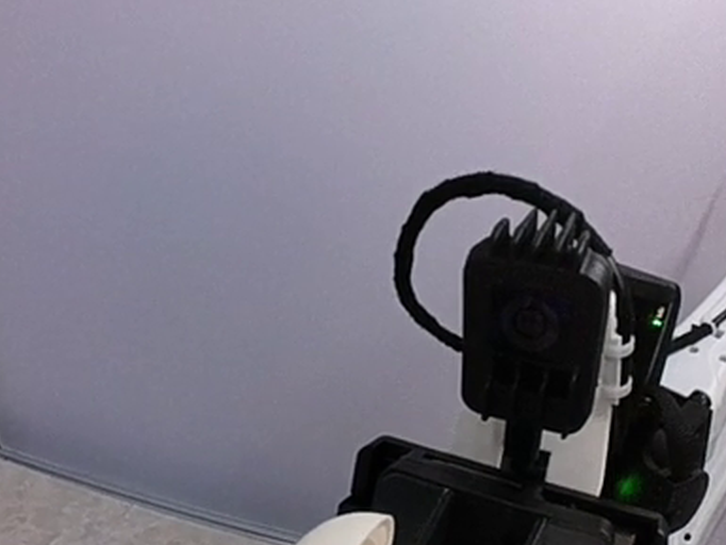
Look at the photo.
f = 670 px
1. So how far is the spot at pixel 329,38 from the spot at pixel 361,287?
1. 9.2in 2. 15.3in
1
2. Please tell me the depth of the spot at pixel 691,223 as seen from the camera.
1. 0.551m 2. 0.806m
1
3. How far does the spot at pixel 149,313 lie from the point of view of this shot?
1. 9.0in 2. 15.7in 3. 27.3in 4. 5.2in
3
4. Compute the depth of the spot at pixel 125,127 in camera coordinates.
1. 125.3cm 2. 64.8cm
2
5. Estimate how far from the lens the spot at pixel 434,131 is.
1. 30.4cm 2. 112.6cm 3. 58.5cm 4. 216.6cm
3
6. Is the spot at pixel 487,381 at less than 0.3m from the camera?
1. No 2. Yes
2
